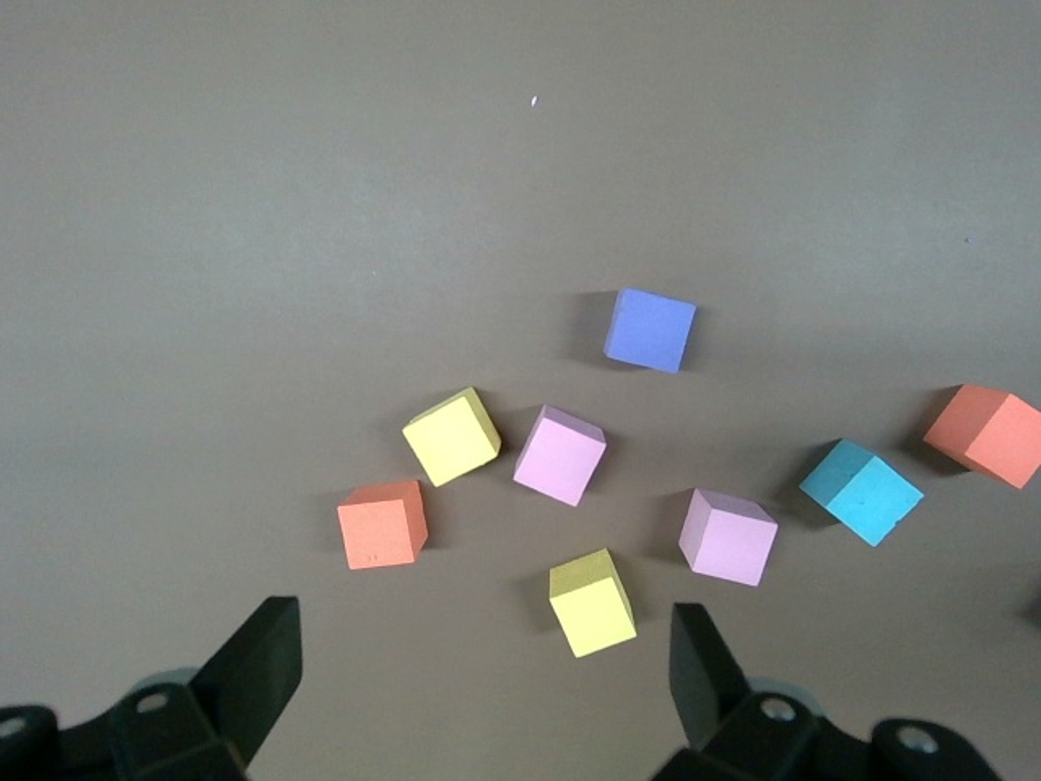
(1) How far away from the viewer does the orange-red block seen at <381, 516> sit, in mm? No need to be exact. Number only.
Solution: 551
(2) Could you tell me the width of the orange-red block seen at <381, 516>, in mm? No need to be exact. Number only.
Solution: 77
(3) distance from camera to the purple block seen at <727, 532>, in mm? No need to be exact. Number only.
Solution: 541
